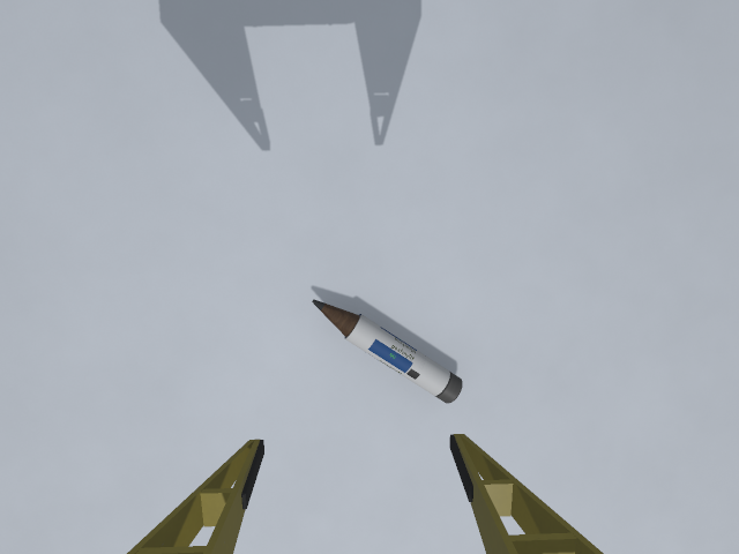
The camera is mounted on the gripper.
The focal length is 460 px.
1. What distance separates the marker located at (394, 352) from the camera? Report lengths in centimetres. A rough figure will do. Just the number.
25
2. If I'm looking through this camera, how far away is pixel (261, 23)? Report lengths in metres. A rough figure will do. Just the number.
0.24
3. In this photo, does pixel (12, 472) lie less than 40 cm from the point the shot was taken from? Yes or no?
Yes
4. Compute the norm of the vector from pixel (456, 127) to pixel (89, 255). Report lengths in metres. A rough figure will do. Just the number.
0.21
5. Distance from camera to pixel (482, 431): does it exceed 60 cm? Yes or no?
No
